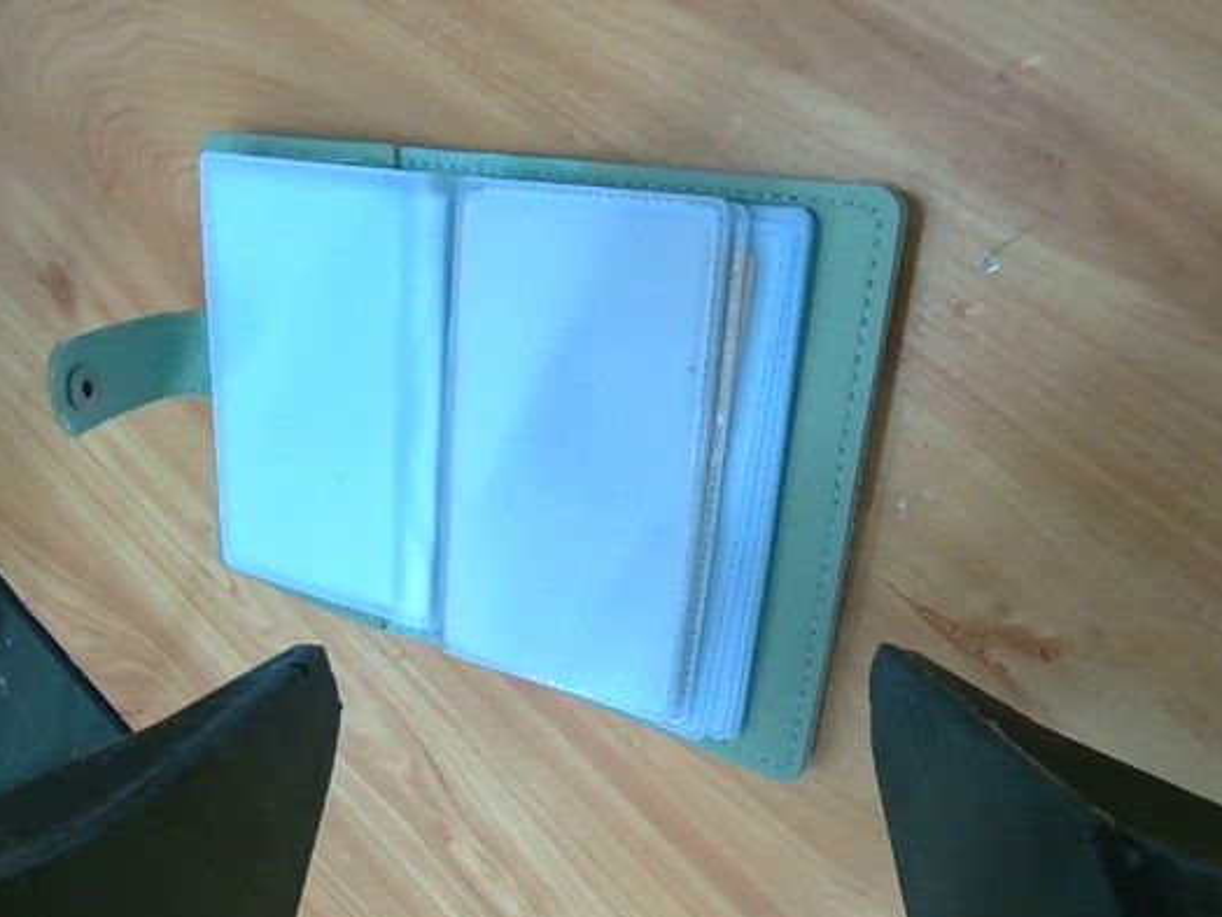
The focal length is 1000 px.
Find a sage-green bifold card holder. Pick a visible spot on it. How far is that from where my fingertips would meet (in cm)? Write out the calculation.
Where the fingertips would meet: at (560, 676), depth ≈ 14.9 cm
Sage-green bifold card holder: at (532, 355), depth ≈ 18.3 cm
Forward = object depth − fingertip depth = 18.3 − 14.9 = 3.4 cm
Right of the fingertips ≈ -0.6 cm
Down from the fingertips ≈ -5.4 cm
Distance = √(forward² + right² + down²) = √(3.4² + (-0.6)² + (-5.4)²) = 6.4 cm
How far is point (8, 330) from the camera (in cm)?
30.1
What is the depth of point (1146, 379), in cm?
14.2
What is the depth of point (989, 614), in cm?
16.2
